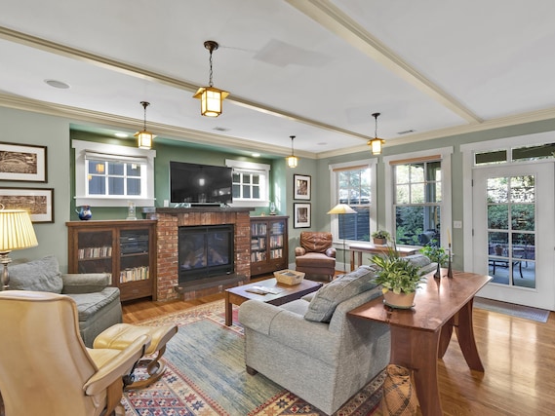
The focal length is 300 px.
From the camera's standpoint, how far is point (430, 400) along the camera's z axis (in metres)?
1.70

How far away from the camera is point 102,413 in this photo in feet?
5.41

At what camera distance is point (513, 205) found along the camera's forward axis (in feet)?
13.9

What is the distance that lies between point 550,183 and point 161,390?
16.5ft

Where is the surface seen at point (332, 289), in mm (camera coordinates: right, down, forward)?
(353, 532, 1946)

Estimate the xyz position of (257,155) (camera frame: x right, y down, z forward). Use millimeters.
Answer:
(-424, -1081, 6123)

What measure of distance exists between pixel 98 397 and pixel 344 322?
4.64 ft

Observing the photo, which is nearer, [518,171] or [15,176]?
[15,176]

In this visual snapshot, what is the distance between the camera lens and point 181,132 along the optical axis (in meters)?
4.65

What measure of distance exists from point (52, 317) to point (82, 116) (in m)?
3.29

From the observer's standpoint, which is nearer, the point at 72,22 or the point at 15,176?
the point at 72,22

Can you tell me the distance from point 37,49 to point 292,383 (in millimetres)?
3101

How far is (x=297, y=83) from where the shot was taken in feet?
9.74

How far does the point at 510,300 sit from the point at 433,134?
2702mm

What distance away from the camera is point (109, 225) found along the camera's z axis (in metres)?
4.00

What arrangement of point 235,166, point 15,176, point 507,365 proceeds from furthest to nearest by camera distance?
point 235,166 > point 15,176 > point 507,365

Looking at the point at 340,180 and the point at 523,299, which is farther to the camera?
the point at 340,180

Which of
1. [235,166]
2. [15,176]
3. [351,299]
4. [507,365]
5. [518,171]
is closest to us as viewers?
[351,299]

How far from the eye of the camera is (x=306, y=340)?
1911 mm

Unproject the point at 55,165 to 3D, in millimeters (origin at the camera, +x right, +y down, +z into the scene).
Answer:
(-2703, -521, 3588)

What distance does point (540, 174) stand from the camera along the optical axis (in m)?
4.01

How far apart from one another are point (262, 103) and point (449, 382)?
3235 mm

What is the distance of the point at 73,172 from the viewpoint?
415cm
